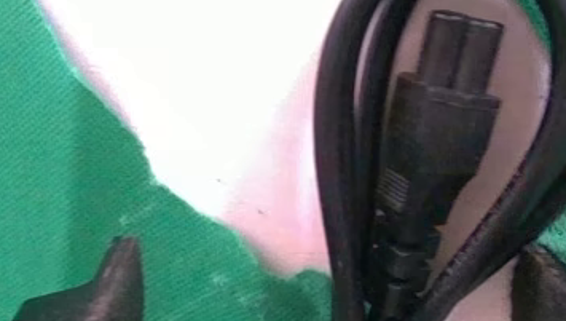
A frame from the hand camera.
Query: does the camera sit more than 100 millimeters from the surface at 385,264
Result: Yes.
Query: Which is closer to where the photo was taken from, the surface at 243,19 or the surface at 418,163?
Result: surface at 418,163
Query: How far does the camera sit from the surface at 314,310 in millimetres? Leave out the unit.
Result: 176
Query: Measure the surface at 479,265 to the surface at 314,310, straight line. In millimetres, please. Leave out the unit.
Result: 49
